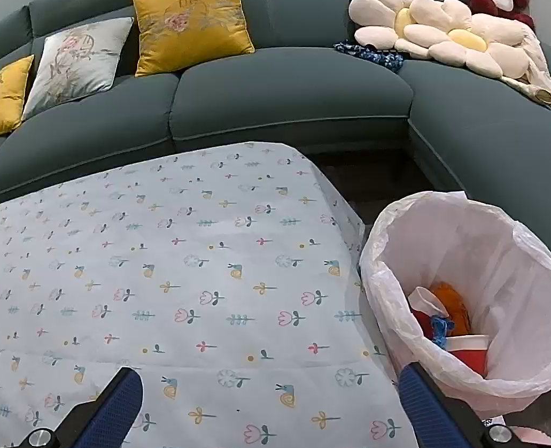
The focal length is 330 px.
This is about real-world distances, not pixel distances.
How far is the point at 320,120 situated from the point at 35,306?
2.594ft

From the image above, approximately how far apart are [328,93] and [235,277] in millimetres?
700

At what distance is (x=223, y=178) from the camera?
452 millimetres

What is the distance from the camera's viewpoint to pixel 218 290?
313mm

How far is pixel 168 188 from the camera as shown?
0.445 metres

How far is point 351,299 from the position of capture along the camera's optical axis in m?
0.292

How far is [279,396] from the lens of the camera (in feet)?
0.763

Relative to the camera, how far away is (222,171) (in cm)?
46.4

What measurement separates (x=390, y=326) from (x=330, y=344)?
55 mm

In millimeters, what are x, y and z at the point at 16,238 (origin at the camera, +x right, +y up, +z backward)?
(-404, -5, -400)

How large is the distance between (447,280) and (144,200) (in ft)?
1.468

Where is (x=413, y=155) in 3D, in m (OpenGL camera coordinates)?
(0.429, 0.225, -0.954)

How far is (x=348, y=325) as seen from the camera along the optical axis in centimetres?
27.2

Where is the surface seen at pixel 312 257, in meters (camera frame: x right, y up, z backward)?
(0.038, -0.034, -0.336)

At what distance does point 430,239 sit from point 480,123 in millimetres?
500

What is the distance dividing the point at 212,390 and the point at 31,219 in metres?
0.422

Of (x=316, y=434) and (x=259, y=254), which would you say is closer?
(x=316, y=434)

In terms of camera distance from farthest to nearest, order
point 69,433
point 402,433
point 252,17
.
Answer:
point 252,17, point 402,433, point 69,433

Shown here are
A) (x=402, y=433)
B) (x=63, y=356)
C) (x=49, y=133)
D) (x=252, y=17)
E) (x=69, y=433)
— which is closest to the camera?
(x=69, y=433)

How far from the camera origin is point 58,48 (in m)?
0.944

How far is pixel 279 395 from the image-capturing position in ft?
0.767

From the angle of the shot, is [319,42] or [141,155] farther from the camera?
[319,42]

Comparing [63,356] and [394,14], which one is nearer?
[63,356]
